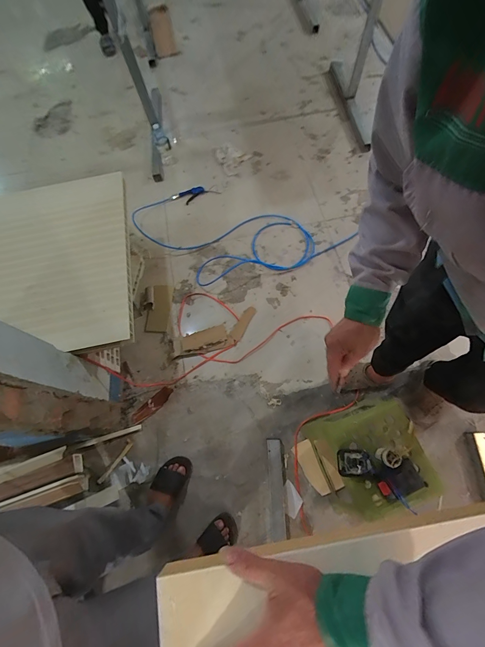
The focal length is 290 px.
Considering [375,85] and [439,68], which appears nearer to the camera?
[439,68]

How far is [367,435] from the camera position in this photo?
2.780 feet

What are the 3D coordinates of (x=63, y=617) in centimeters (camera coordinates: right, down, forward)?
(-21.8, 35.7, 35.7)

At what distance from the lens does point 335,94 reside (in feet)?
5.931

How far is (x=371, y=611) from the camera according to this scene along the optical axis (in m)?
0.246

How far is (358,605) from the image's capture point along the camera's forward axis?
0.260 m

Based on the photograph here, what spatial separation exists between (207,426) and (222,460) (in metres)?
0.141

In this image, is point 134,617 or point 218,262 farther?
point 218,262

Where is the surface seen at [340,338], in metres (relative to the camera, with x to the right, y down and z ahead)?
(0.160, 0.024, 0.478)

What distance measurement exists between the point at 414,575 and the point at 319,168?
6.062ft

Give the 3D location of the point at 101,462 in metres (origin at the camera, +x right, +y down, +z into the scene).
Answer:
(-0.536, 0.526, 1.116)

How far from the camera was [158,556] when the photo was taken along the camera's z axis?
3.320ft

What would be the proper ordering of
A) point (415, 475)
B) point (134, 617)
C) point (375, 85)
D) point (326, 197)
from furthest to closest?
point (375, 85) > point (326, 197) > point (415, 475) > point (134, 617)

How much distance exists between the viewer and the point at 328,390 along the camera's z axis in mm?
1203

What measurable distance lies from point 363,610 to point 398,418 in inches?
27.29

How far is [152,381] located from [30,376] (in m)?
0.528

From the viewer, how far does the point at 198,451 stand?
1.147 metres

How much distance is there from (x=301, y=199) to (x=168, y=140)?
0.849 meters

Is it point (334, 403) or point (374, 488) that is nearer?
point (374, 488)

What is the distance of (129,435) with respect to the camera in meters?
1.157

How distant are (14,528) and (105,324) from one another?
595 millimetres

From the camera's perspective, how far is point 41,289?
1.030m

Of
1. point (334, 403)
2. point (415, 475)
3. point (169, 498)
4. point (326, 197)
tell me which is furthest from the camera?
point (326, 197)
